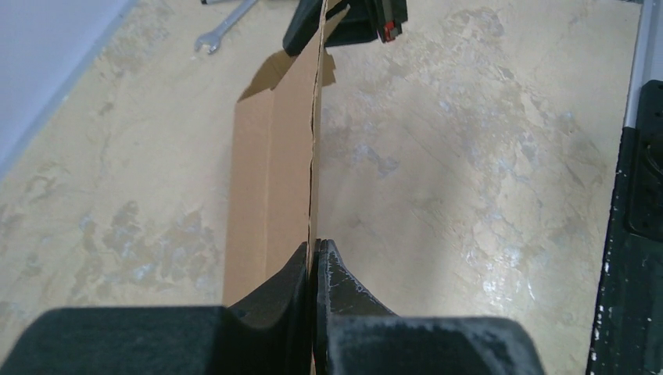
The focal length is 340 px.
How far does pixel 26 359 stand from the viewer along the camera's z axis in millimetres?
32

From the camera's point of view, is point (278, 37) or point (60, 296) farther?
point (278, 37)

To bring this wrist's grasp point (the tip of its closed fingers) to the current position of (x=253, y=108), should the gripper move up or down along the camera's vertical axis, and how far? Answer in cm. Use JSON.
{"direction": "up", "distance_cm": 9.1}

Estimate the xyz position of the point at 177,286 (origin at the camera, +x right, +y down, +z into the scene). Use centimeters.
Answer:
(-17.4, 10.8, 37.0)

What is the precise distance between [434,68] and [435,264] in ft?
0.844

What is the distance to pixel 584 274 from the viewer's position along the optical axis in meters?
0.348

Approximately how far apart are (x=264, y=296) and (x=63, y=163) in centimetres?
48.6

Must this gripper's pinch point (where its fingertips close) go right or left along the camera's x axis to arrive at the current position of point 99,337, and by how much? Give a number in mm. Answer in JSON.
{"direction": "left", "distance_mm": 16}

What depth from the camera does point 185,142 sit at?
17.03 inches

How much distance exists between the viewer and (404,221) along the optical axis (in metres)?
0.380

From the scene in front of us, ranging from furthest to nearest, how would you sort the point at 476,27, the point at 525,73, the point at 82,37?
1. the point at 82,37
2. the point at 476,27
3. the point at 525,73

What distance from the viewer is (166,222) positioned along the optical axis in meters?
0.397

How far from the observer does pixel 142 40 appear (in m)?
0.498

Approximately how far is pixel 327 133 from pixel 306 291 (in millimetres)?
339

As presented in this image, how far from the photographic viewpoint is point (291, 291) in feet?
0.298

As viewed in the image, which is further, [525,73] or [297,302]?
[525,73]

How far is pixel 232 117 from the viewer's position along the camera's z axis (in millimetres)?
441

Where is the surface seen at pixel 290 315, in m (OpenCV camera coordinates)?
(-0.010, 0.028, 0.075)

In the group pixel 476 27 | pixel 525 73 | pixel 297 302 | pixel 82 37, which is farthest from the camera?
pixel 82 37

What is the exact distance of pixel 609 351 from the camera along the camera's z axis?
0.321m

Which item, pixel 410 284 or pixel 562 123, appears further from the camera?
pixel 562 123

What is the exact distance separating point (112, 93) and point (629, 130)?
0.670 meters

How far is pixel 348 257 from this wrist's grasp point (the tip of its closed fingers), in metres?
0.229

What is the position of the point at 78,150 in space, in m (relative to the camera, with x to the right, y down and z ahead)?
(-0.339, -0.051, 0.440)

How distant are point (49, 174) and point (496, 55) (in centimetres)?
60.6

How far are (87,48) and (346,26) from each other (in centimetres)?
44.9

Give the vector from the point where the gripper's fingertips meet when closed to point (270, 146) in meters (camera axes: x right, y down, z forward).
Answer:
(-0.041, -0.056, 0.103)
